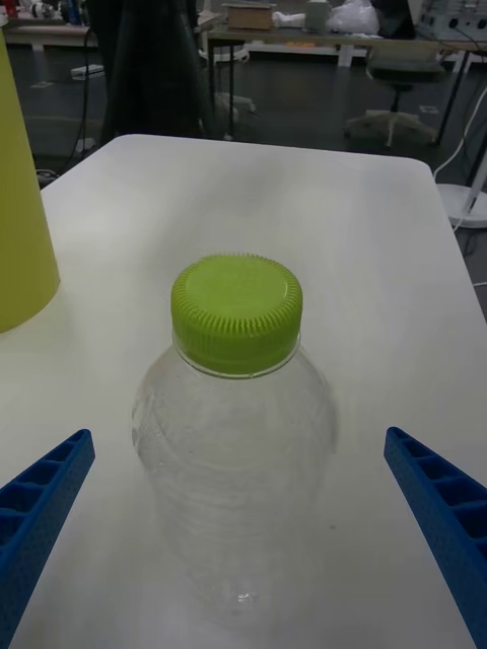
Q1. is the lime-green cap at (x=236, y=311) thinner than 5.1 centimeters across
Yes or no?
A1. Yes

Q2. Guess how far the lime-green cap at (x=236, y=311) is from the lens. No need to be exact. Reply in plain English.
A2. It's roughly 8 centimeters from the lens.

